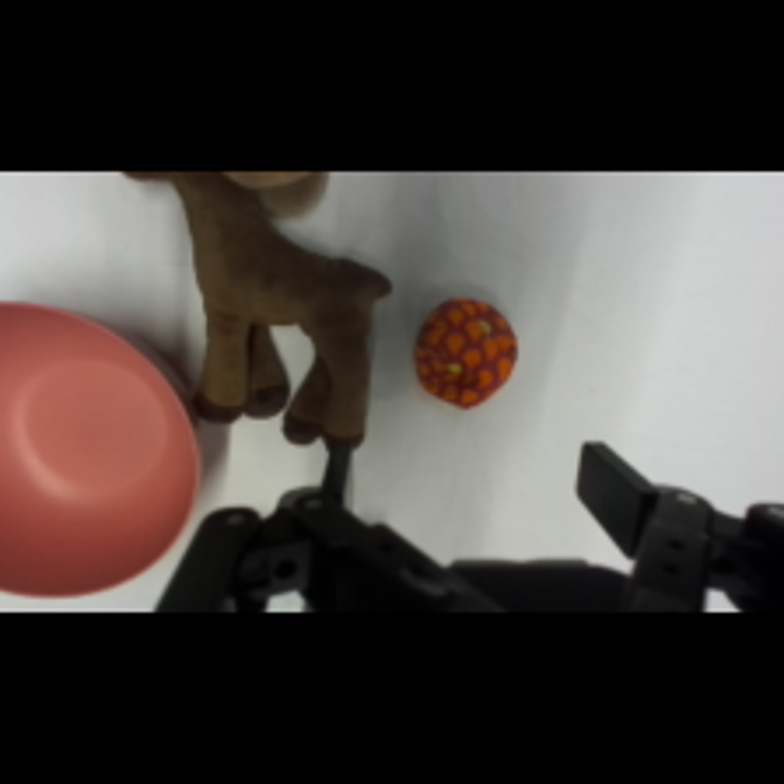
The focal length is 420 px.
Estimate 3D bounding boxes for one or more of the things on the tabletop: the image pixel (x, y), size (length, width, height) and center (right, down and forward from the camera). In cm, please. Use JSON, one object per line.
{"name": "brown plush toy", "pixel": [250, 274], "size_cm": [16.4, 12.2, 5.3], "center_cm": [-6.5, -4.6, 26.0]}
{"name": "orange patterned ball", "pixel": [467, 351], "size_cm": [6.4, 5.7, 5.4], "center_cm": [4.2, -2.7, 27.3]}

